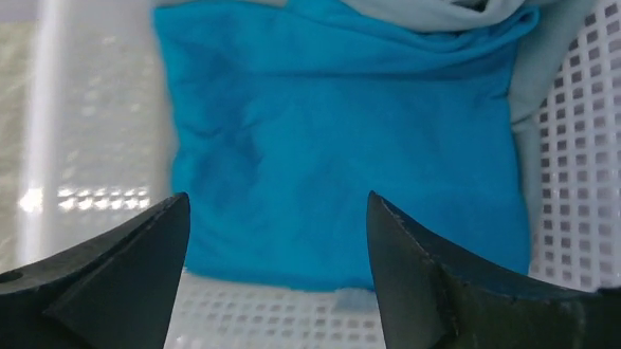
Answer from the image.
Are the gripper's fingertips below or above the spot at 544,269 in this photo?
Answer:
above
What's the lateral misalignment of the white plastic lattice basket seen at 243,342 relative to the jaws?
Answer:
0.023 metres to the left
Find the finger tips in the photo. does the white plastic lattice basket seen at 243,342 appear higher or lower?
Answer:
lower
